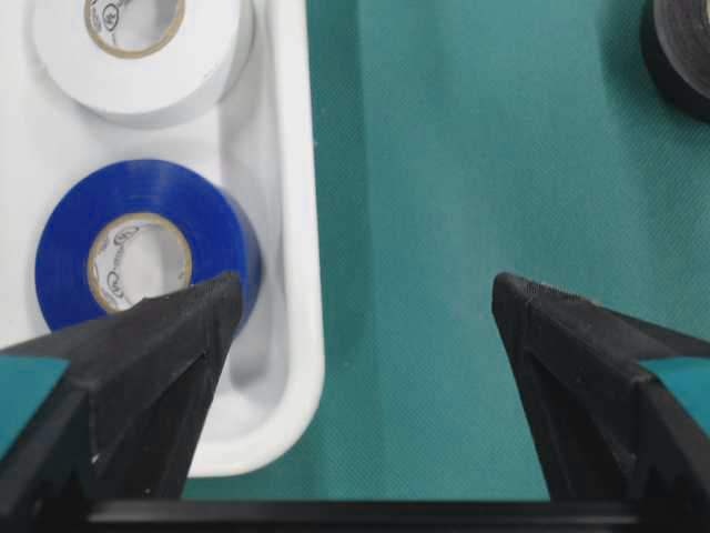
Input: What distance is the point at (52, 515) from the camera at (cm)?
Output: 8.6 centimetres.
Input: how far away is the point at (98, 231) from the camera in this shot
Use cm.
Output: 24.3 centimetres.
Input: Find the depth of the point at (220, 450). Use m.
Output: 0.210 metres.
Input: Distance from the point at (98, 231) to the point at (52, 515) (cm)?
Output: 17.0 centimetres.
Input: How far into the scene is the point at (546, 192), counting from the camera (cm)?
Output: 24.3 centimetres.
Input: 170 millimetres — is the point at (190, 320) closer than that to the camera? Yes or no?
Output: Yes.
